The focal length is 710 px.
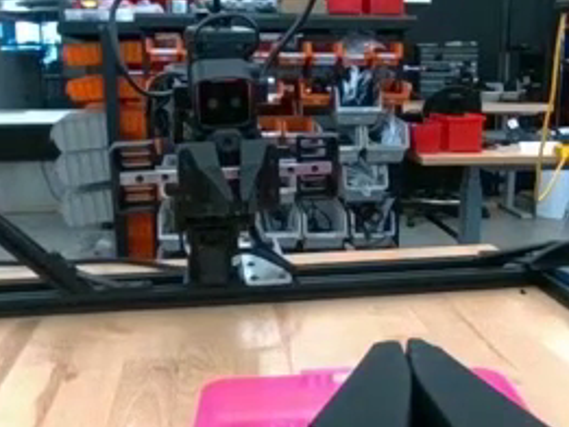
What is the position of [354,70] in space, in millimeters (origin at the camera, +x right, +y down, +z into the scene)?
(216, -431, 2155)

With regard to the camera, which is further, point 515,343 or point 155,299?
point 155,299

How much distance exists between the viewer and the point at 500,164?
227.6 cm

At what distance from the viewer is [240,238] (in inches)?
31.05

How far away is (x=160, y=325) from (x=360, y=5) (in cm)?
171.7

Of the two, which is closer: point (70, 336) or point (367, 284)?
point (70, 336)

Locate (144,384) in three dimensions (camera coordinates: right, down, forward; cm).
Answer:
(-10.9, 13.5, 55.8)

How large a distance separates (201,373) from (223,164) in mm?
170

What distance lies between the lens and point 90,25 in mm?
2484

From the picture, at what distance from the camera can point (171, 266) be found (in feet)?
2.569

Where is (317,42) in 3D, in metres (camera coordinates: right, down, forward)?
(0.105, -0.524, 2.196)

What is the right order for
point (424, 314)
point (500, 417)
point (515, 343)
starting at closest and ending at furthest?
point (500, 417)
point (515, 343)
point (424, 314)

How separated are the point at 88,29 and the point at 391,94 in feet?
3.539

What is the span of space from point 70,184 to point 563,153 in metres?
1.697

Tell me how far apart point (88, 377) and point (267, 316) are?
0.189 meters

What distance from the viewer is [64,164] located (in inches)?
100.13

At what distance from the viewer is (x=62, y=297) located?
71.2 cm

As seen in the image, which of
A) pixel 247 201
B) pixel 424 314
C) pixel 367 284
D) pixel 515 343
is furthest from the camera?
pixel 367 284

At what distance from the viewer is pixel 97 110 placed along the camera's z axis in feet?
8.205

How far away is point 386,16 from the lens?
2172 mm

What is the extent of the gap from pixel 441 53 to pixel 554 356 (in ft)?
11.352

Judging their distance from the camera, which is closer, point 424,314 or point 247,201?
point 247,201

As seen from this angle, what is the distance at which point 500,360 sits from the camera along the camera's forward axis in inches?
22.75
